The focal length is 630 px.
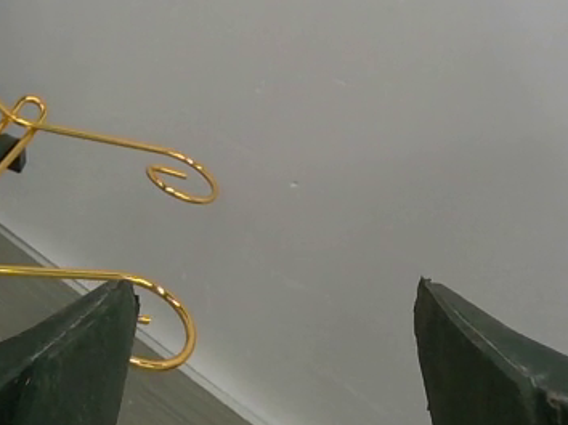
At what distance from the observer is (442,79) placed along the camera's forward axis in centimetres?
48.9

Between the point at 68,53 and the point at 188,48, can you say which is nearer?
the point at 188,48

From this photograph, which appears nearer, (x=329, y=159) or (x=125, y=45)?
(x=329, y=159)

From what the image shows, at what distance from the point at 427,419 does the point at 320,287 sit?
0.157 meters

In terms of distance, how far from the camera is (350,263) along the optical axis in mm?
565

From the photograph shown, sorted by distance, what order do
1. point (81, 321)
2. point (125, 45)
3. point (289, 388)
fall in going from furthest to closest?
point (289, 388)
point (125, 45)
point (81, 321)

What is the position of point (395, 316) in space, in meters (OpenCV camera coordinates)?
(0.100, 0.093, 0.563)

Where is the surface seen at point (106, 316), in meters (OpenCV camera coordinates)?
(-0.036, 0.021, 0.127)

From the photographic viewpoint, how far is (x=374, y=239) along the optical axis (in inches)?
21.65

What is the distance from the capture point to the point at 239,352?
64.2 centimetres

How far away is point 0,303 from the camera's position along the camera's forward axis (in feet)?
2.001

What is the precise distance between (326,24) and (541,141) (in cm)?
19.1

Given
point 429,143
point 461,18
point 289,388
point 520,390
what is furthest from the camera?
point 289,388

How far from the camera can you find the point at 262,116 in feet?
1.827

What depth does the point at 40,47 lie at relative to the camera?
62.7 cm

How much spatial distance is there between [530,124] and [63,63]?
438mm

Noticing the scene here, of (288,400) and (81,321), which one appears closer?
(81,321)

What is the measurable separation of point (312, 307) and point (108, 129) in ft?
0.872

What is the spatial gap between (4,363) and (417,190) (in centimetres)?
45.7

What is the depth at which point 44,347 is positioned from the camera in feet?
0.326

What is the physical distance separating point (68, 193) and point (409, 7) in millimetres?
399

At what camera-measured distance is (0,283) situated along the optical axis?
2.070ft

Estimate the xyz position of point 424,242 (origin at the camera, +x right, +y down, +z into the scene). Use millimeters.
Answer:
(119, 26, 533)
